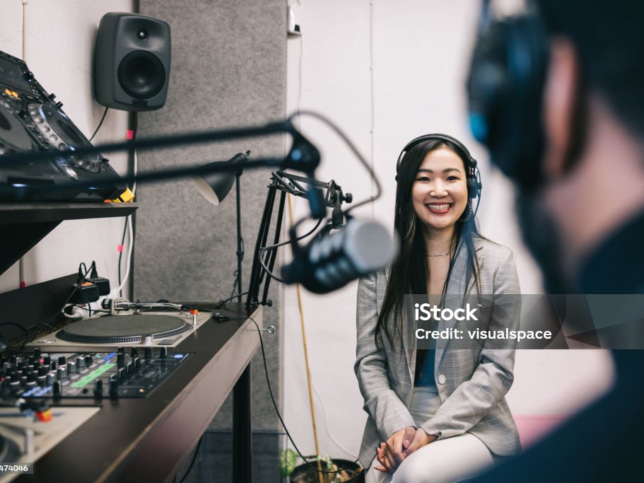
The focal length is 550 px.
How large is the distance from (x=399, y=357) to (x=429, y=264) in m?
0.27

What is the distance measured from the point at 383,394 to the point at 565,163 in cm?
108

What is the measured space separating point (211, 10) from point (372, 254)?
167 centimetres

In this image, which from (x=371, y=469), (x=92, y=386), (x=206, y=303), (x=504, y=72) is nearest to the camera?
(x=504, y=72)

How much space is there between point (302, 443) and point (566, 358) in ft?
3.48

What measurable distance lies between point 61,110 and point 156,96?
1.91 ft

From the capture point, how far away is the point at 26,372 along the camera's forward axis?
31.8 inches

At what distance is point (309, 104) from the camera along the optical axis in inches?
80.5

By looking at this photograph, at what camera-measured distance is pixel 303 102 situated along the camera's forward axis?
2049 millimetres

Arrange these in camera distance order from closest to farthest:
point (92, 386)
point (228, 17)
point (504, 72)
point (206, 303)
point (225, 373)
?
point (504, 72)
point (92, 386)
point (225, 373)
point (206, 303)
point (228, 17)

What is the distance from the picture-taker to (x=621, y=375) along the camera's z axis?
266 millimetres

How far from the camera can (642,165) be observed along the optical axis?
28cm

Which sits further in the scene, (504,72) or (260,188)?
(260,188)

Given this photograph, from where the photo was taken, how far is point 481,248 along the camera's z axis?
4.65 ft

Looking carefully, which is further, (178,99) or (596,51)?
(178,99)

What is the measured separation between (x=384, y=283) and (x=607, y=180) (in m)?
1.16

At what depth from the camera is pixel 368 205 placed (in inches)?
82.1

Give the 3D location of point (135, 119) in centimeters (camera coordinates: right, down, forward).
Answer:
(-65, -43, 194)

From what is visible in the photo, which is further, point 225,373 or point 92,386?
point 225,373

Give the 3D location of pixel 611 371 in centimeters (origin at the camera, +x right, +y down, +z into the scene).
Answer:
(14, 7, 27)

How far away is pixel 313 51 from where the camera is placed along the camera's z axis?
6.72 ft

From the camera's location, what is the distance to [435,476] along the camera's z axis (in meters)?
1.11

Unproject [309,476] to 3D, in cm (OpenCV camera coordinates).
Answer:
(-4, 78, 181)
